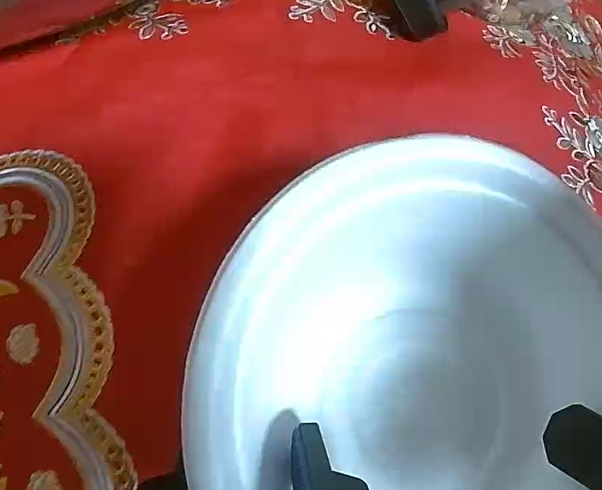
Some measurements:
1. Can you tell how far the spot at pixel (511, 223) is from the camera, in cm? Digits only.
12.6
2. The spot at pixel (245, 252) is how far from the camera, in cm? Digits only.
9.9
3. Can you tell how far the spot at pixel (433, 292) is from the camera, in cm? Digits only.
13.4
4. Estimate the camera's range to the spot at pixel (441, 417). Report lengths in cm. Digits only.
13.1
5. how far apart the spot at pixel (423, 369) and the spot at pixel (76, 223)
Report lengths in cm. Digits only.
11.8
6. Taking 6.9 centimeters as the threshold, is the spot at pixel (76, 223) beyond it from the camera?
Yes
